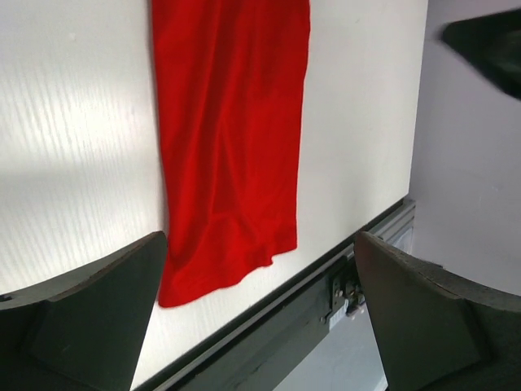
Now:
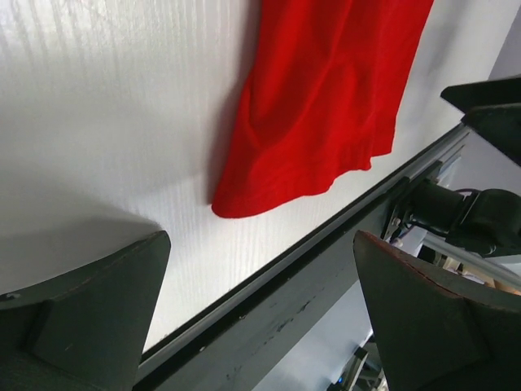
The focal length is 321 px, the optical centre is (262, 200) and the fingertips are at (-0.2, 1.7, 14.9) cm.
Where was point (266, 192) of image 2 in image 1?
[189, 291]
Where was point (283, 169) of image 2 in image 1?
[198, 276]
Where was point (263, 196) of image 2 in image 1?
[187, 293]
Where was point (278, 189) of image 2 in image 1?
[197, 288]
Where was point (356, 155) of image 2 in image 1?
[257, 258]
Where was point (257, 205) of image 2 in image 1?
[184, 299]
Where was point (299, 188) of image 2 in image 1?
[214, 285]
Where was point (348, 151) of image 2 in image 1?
[250, 256]
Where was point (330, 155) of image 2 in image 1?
[232, 263]
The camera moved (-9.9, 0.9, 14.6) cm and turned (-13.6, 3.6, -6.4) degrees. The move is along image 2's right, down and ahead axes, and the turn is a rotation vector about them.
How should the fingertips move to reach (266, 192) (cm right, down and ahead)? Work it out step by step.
In image 1: (189, 291)
Lens distortion: small
Without the rotation = (189, 291) rotated by (13.6, -3.6, 6.4) degrees = (165, 204)
Parallax in x = 165 − 266 = -101 px
Pixels from centre = 165 − 262 = -97 px
Depth = (focal length × move right − pixels from centre × move ahead) / parallax = (321 × (-9.9) − (-97) × 14.6) / (-101) = (-3177.9 − (-1416.2)) / (-101) = -1761.7 / (-101) = 17.4 cm
Right of the camera = (x − centre x) × depth / focal length = (266 − 262) × 17.4 / 321 = 0.2 cm
Down from the camera = (y − centre y) × depth / focal length = (192 − 200) × 17.4 / 321 = -0.4 cm
From the fingertips = (right, down, depth) − fingertips = (0.2, -0.4, 17.4) − (-0.2, 1.7, 14.9) = (0.4, -2.1, 2.5) cm
Between the fingers? no
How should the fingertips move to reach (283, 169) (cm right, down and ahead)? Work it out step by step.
In image 1: (198, 276)
Lens distortion: small
Without the rotation = (198, 276) rotated by (13.6, -3.6, 6.4) degrees = (175, 191)
Parallax in x = 175 − 283 = -108 px
Pixels from centre = 175 − 262 = -87 px
Depth = (focal length × move right − pixels from centre × move ahead) / parallax = (321 × (-9.9) − (-87) × 14.6) / (-108) = (-3177.9 − (-1270.2)) / (-108) = -1907.7 / (-108) = 17.7 cm
Right of the camera = (x − centre x) × depth / focal length = (283 − 262) × 17.7 / 321 = 1.2 cm
Down from the camera = (y − centre y) × depth / focal length = (169 − 200) × 17.7 / 321 = -1.7 cm
From the fingertips = (right, down, depth) − fingertips = (1.2, -1.7, 17.7) − (-0.2, 1.7, 14.9) = (1.4, -3.4, 2.8) cm
Between the fingers? no
